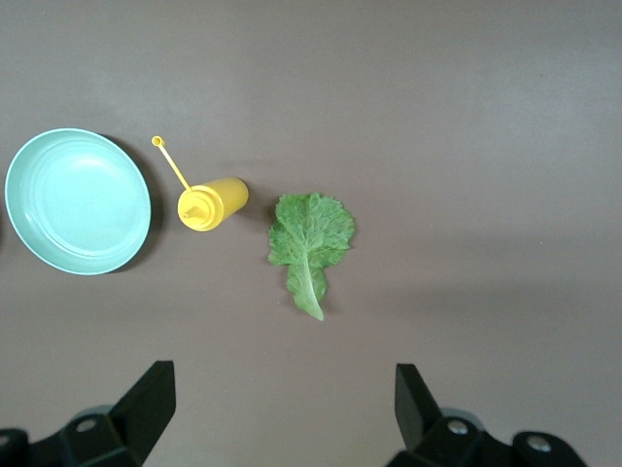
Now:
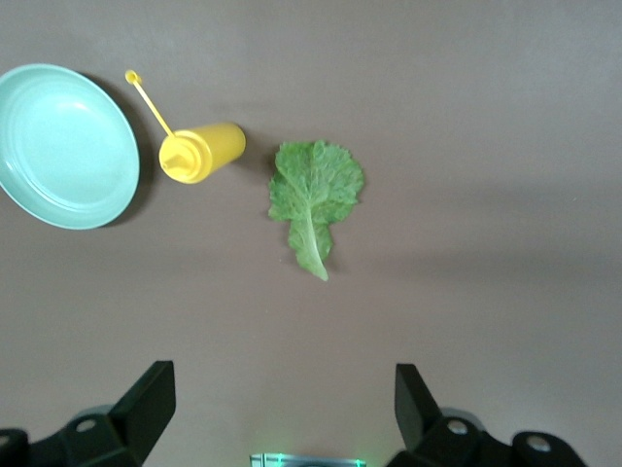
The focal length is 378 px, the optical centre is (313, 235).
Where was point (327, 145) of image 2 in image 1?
[321, 197]
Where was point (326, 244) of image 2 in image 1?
[321, 287]
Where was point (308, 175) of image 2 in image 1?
[305, 224]
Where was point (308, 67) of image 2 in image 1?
[304, 130]
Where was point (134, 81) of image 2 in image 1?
[159, 144]
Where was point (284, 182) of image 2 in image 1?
[282, 230]
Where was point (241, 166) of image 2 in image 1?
[243, 216]
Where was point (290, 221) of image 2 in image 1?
[288, 265]
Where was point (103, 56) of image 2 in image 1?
[123, 121]
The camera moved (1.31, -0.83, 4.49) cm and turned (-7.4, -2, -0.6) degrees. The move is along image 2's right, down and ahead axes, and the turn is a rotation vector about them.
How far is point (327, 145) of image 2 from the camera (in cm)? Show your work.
Match in image 1: (321, 197)
Lens distortion: small
Corrected for the turn = (321, 197) rotated by (7.4, 2, 0.6) degrees = (335, 147)
Disparity in x = 335 - 327 = 8 px, too small to triangulate
Estimated depth ~ 45.8 cm
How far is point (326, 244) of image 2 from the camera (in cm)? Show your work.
Match in image 1: (321, 287)
Lens distortion: small
Corrected for the turn = (321, 287) rotated by (7.4, 2, 0.6) degrees = (334, 238)
Disparity in x = 334 - 326 = 8 px, too small to triangulate
Estimated depth ~ 48.6 cm
